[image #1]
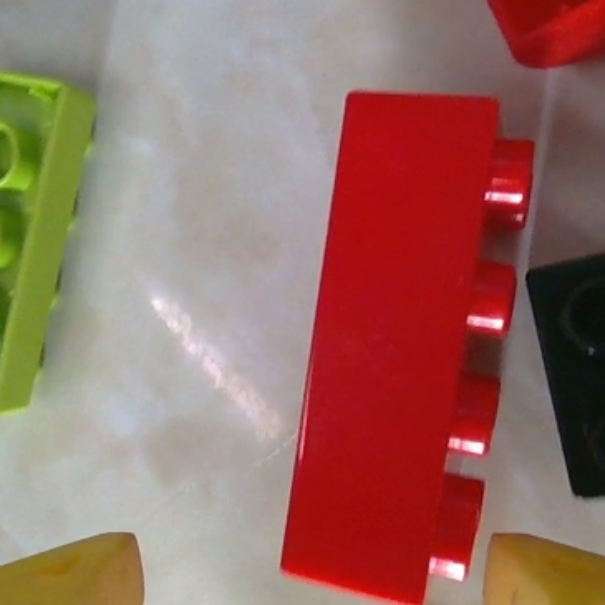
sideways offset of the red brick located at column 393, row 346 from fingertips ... right 1 cm
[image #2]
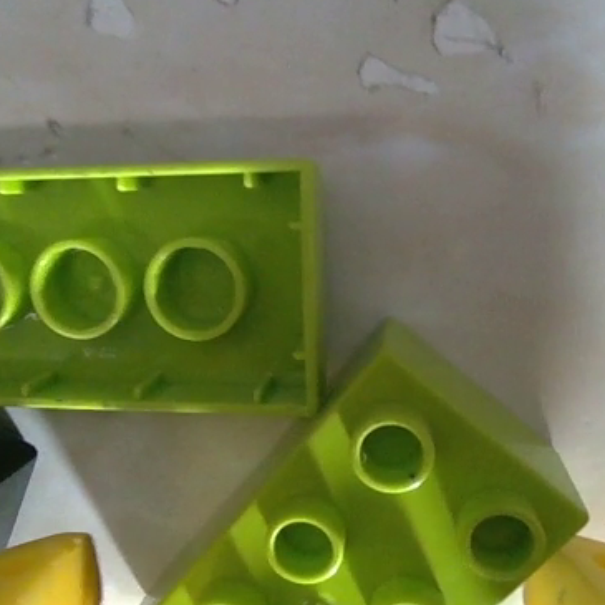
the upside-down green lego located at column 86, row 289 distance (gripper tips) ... 5 cm
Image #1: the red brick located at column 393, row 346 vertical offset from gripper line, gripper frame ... up 3 cm
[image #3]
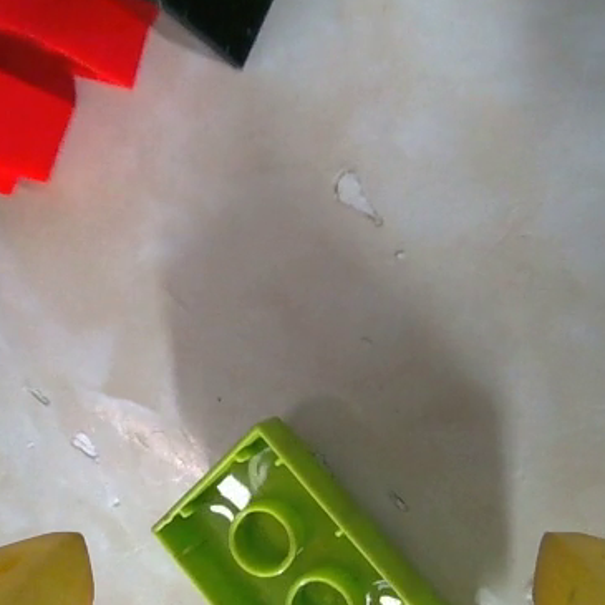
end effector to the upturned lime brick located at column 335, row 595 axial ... 2 cm
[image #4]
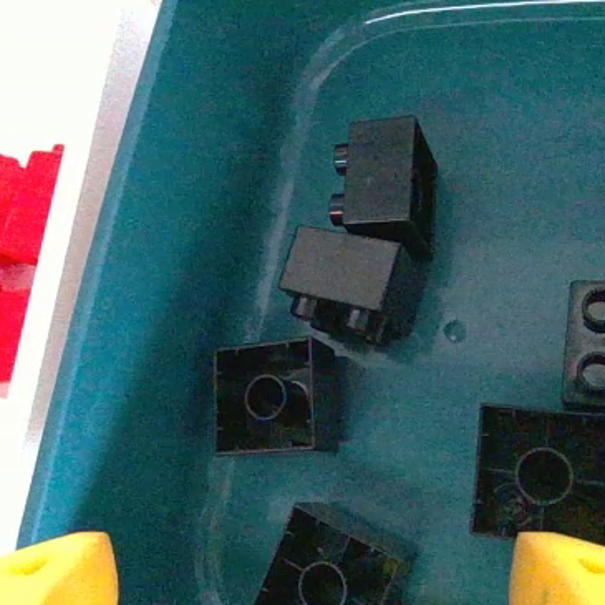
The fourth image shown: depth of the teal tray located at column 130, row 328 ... 17 cm
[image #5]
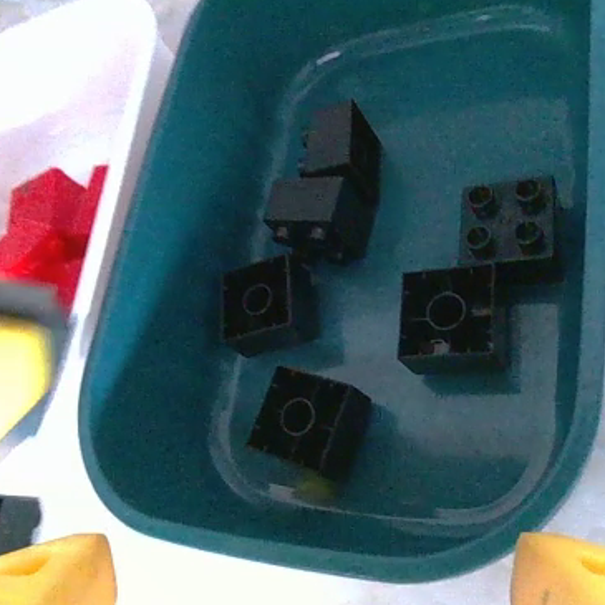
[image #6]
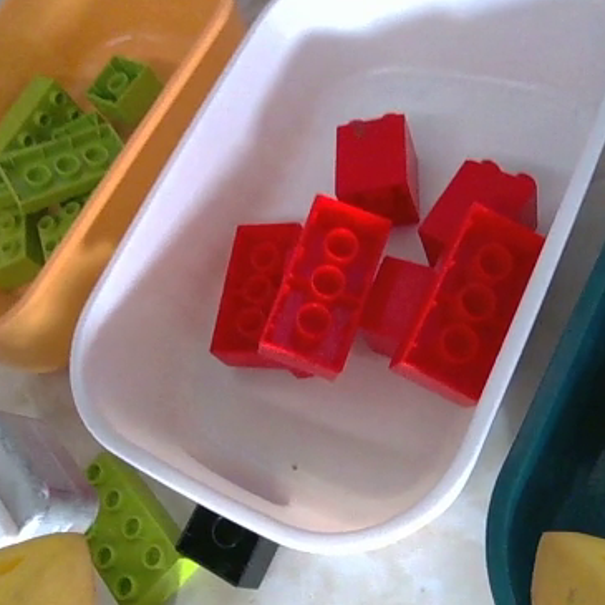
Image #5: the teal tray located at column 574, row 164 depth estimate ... 23 cm
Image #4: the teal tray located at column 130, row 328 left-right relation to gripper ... left
